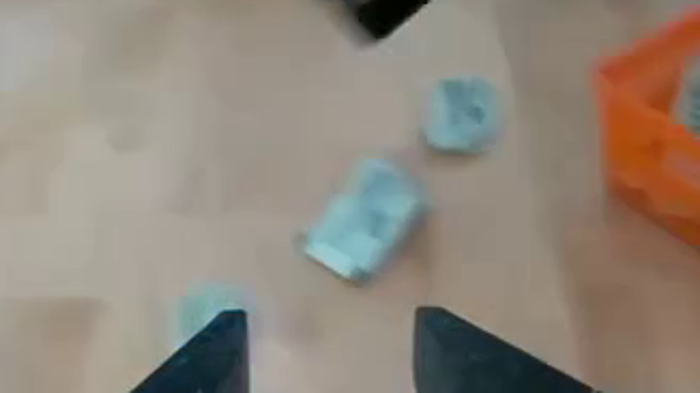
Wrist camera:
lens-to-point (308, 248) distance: 296 mm
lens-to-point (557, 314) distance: 271 mm
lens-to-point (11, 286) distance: 291 mm
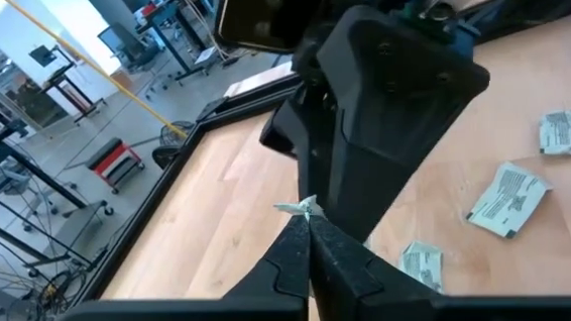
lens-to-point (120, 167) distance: 3181 mm
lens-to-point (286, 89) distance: 572 mm
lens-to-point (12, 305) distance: 2166 mm
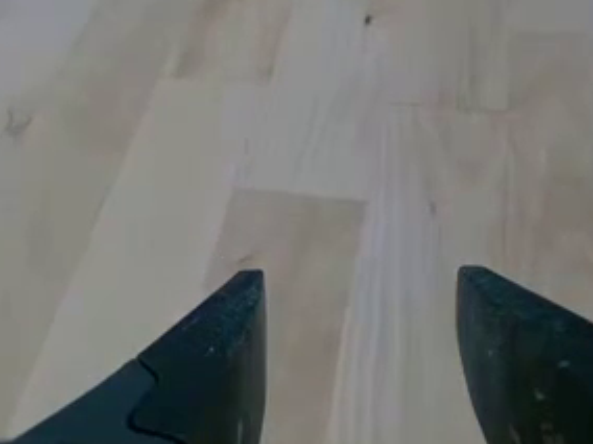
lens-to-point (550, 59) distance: 263 mm
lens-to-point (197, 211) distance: 243 mm
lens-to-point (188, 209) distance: 244 mm
